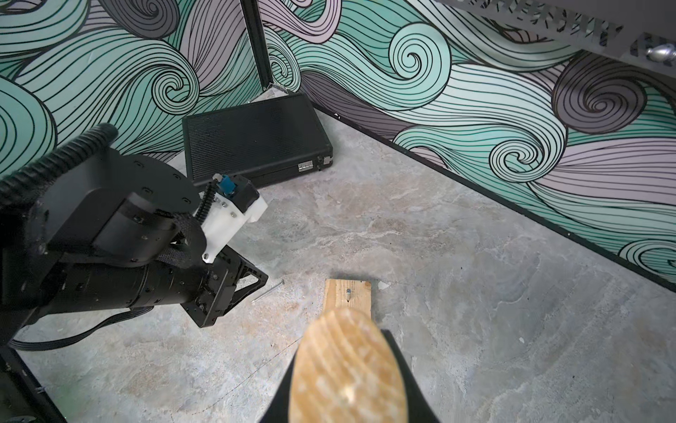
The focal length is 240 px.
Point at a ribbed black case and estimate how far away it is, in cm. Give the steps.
Position in the image: (264, 140)
Opposite edges: (186, 159), (323, 130)
Span in the image = sqrt((323 - 186)^2 + (159 - 130)^2) = 140 px
Actual span ≈ 29.6 cm
Distance = focal length * actual span / span in the image = 240 * 29.6 / 140 = 50.7 cm
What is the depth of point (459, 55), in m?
0.453
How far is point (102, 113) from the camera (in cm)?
46.4
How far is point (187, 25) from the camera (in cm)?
51.3
